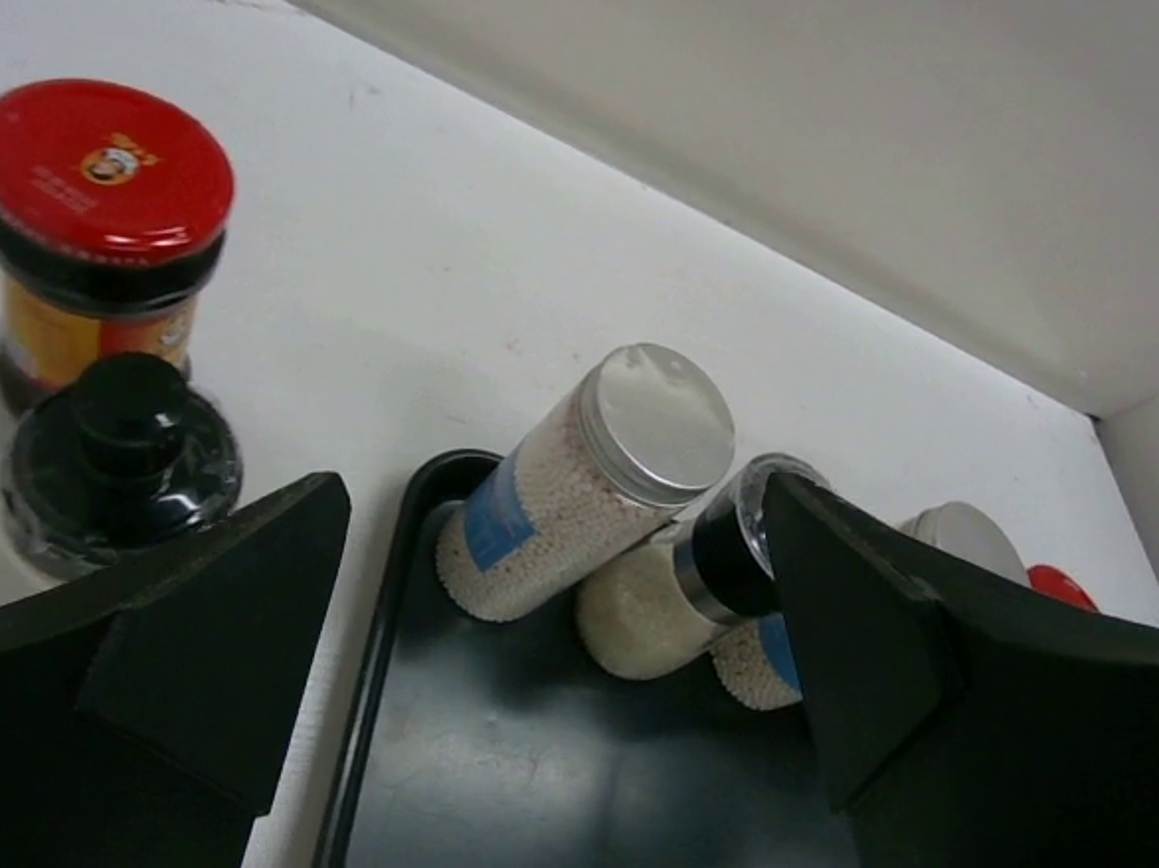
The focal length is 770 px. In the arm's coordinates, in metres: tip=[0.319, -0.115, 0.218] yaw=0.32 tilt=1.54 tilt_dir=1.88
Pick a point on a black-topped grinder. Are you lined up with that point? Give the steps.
Black-topped grinder: at (121, 463)
Where the gripper would land, going straight down: (285, 732)
Offset right in the image ≈ -0.077 m
Offset up in the image ≈ 0.025 m
Image right, in the arm's axes = (cos(yaw), sin(yaw)) = (cos(0.32), sin(0.32)) = (0.949, 0.315)
Image up, in the arm's axes = (-sin(yaw), cos(yaw)) = (-0.315, 0.949)
Move = offset right × image right + offset up × image up = -0.077 × (0.949, 0.315) + 0.025 × (-0.315, 0.949) = (-0.081, -0.001) m
Goal = tip + move = (0.319, -0.115) + (-0.081, -0.001) = (0.238, -0.116) m
Distance to move = √((-0.081)² + (-0.001)²) = 0.081 m
Lined up (within 0.02 m)? 0.081 ≥ 0.02, so no
